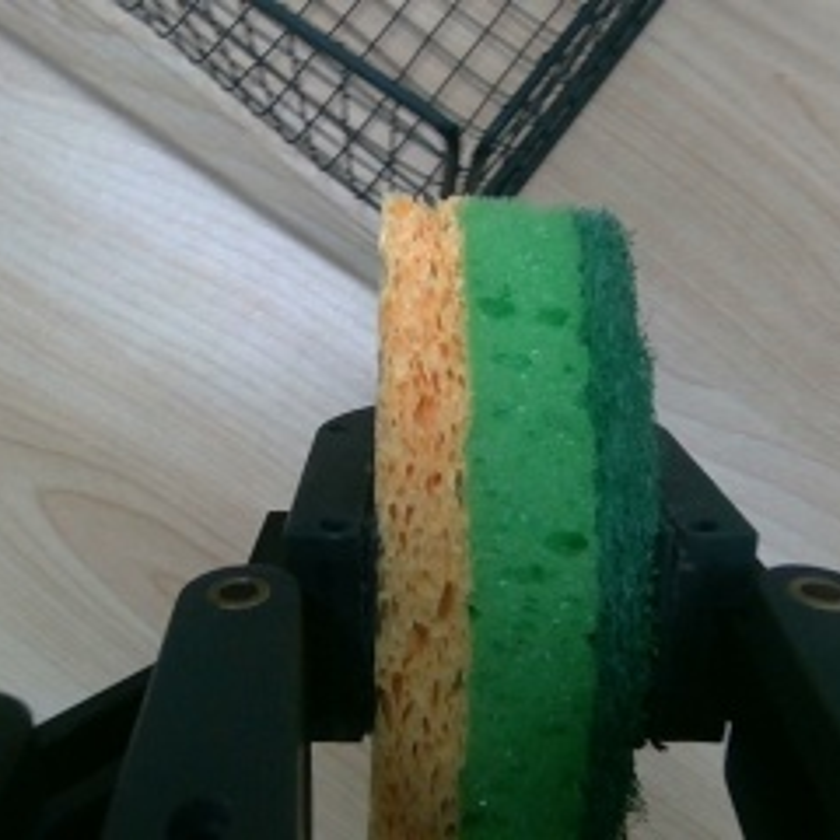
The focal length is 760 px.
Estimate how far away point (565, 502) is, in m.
0.071
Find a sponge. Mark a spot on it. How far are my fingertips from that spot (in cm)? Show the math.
Where the fingertips would meet: pixel (482, 464), depth ≈ 11.2 cm
Sponge: pixel (519, 484), depth ≈ 7.1 cm
Ahead = object depth − fingertip depth = 7.1 − 11.2 = -4.1 cm
Right of the fingertips ≈ 0.0 cm
Down from the fingertips ≈ 0.0 cm
Straight-line distance = √(ahead² + right² + down²) = √((-4.1)² + 0.0² + 0.0²) = 4.1 cm
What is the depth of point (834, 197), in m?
0.226
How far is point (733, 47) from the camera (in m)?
0.233
